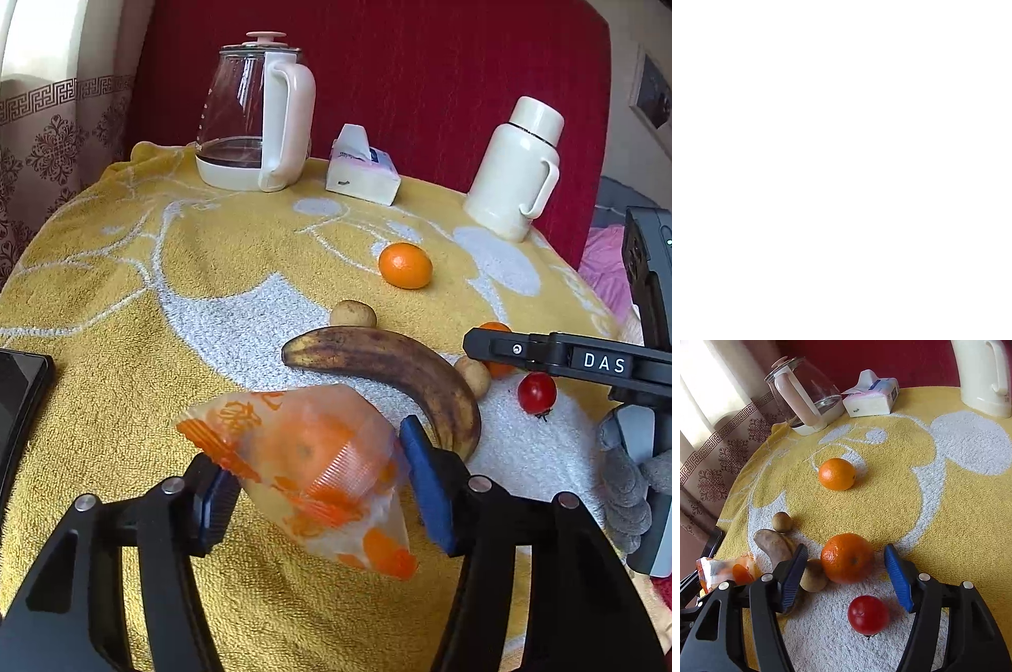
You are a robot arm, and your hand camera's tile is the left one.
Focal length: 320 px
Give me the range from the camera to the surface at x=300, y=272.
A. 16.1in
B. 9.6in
B
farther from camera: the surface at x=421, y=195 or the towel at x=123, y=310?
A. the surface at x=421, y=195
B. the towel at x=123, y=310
A
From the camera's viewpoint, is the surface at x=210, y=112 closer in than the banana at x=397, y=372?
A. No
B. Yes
A
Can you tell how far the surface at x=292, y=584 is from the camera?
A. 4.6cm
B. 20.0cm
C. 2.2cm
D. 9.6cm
D
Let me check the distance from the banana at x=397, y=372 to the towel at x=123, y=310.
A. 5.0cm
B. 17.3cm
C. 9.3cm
B
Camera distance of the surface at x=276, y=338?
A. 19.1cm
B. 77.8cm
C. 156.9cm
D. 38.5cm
A
